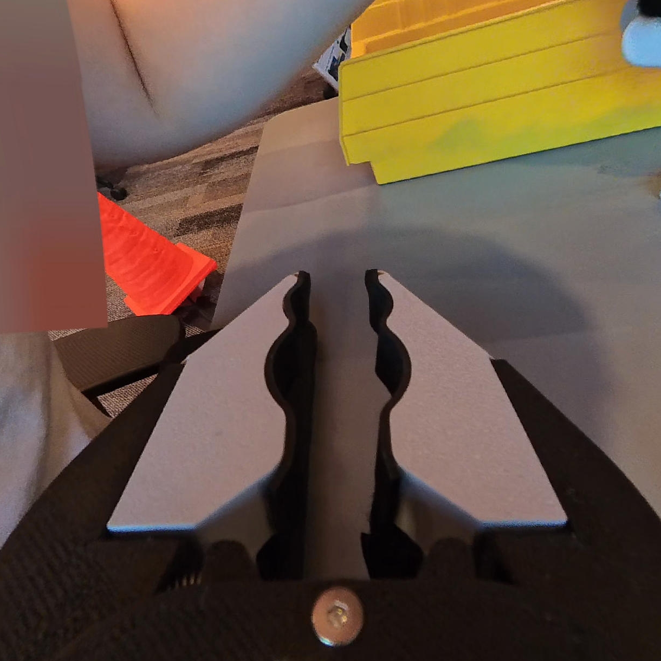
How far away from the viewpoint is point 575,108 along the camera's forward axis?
0.287 m

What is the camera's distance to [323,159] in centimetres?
40.7

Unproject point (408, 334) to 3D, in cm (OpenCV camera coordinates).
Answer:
(1.9, 0.1, 10.2)

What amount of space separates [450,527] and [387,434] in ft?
0.059

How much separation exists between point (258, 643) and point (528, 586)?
34mm

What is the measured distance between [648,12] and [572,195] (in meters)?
0.112

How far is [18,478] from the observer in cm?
21.0

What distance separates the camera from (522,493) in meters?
0.068

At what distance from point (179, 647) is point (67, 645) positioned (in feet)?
0.049

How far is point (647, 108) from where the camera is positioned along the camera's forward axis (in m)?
0.284

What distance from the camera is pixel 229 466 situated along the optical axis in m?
0.074

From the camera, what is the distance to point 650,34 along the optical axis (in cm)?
19.1

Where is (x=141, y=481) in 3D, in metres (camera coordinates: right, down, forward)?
(-0.030, 0.024, 0.072)

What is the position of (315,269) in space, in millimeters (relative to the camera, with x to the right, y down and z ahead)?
(-10, -44, 310)

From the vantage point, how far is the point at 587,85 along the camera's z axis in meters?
0.273

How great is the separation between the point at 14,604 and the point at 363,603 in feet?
0.144

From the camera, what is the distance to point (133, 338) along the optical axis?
0.464 metres
